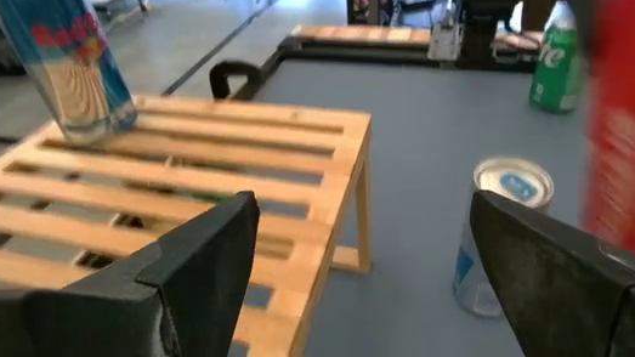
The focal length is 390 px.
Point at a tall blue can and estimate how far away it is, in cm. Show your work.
Position in the image: (57, 35)
Edges: (15, 48), (95, 13)
Size in the image = √((95 - 15)² + (48 - 13)²) = 87 px
Actual size ≈ 5.4 cm
Distance = focal length · actual size / size in the image = 390 · 5.4 / 87 = 24.2 cm
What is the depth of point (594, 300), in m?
0.063
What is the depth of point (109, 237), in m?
0.214
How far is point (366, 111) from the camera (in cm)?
63.4
